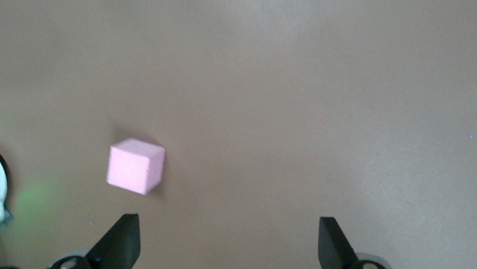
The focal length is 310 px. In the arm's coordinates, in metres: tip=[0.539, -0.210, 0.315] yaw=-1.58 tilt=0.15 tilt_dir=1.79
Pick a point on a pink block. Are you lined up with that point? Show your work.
Pink block: pixel (137, 161)
Going straight down, the gripper lands at: (272, 131)
Error right in the image ≈ -0.198 m
Error up in the image ≈ -0.036 m
Image right, in the arm's axes = (cos(yaw), sin(yaw)) = (cos(-1.58), sin(-1.58)) = (-0.009, -1.000)
Image up, in the arm's axes = (-sin(yaw), cos(yaw)) = (1.000, -0.009)
Move = error right × image right + error up × image up = -0.198 × (-0.009, -1.000) + (-0.036) × (1.000, -0.009) = (-0.034, 0.198) m
Goal = tip + move = (0.539, -0.210) + (-0.034, 0.198) = (0.505, -0.012) m
Length of the move = √((-0.034)² + 0.198²) = 0.201 m
Lined up (within 0.02 m)? 0.201 ≥ 0.02, so no
